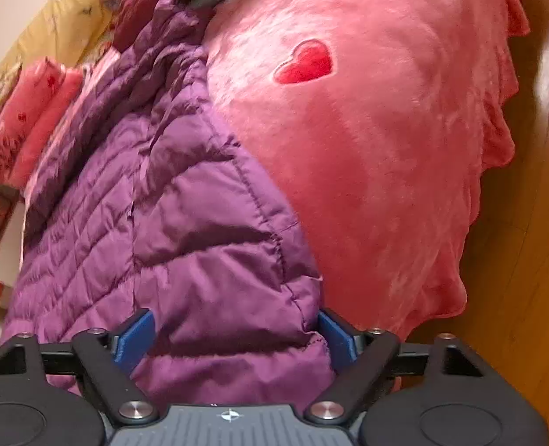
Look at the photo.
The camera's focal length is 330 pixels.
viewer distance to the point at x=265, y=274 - 0.144 m
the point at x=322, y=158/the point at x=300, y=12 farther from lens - the point at x=300, y=12
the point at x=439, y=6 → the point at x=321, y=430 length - 0.261 m
